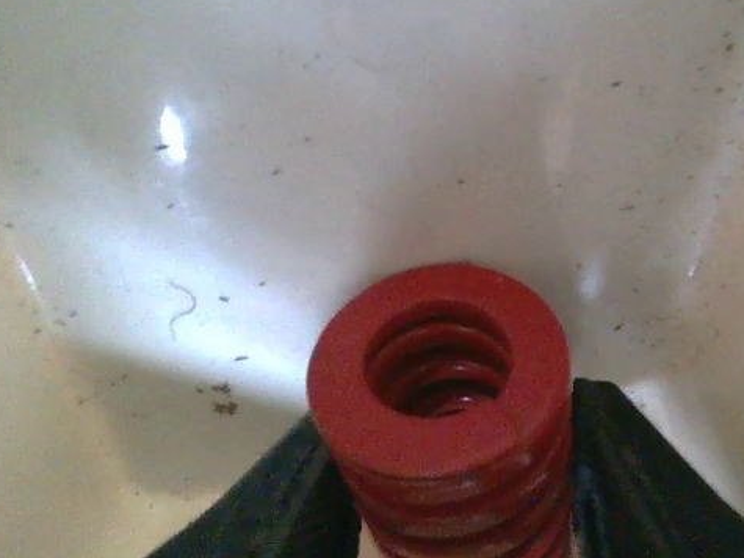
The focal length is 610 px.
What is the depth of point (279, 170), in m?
0.07
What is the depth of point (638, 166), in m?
0.08
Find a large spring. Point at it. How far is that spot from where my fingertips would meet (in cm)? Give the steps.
Where the fingertips would meet: at (457, 416), depth ≈ 9.6 cm
Large spring: at (440, 380), depth ≈ 8.9 cm
Ahead = object depth - fingertip depth = 8.9 - 9.6 = -0.7 cm
Right of the fingertips ≈ -0.2 cm
Down from the fingertips ≈ -0.8 cm
Total distance = sqrt(ahead^2 + right^2 + down^2) = sqrt((-0.7)^2 + (-0.2)^2 + (-0.8)^2) = 1.1 cm
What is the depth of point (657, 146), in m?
0.08
